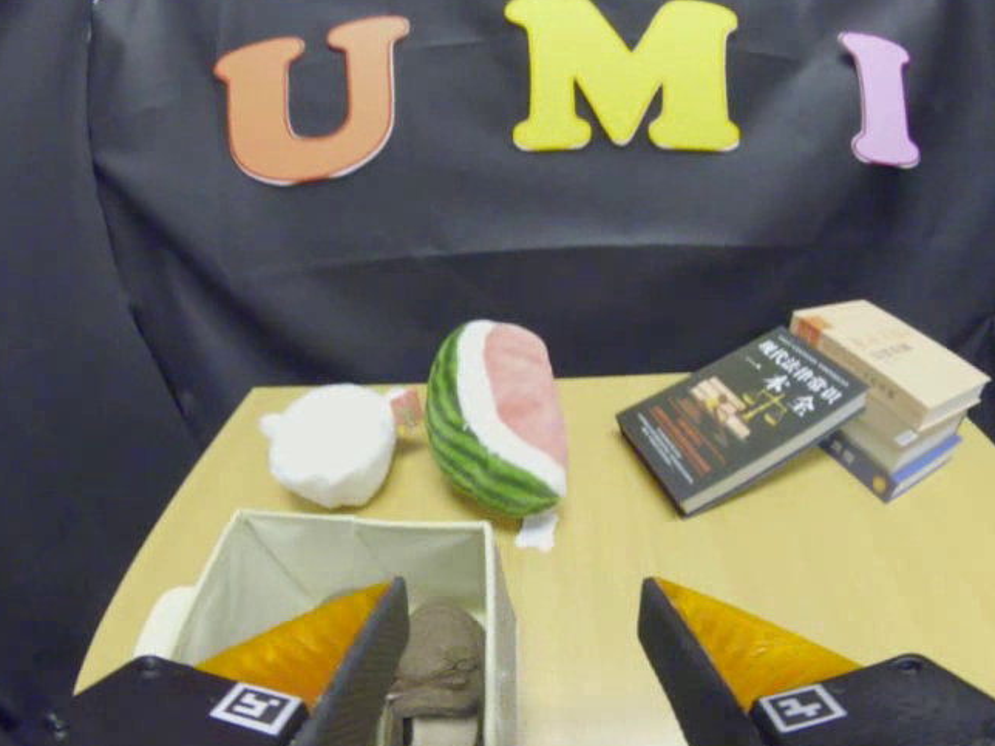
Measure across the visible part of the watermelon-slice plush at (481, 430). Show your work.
Actual size ~ 13.6 cm
Edges: (427, 430), (564, 430)
Size in the image = 564 - 427 = 137 px
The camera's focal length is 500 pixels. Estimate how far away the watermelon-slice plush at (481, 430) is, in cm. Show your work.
Depth = focal length * actual size / size in the image = 500 * 13.6 / 137 = 49.6 cm
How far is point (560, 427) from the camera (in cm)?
50.6
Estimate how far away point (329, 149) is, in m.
0.652
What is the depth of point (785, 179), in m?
0.699
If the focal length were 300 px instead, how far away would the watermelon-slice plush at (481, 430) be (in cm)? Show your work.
Depth = focal length * actual size / size in the image = 300 * 13.6 / 137 = 29.8 cm
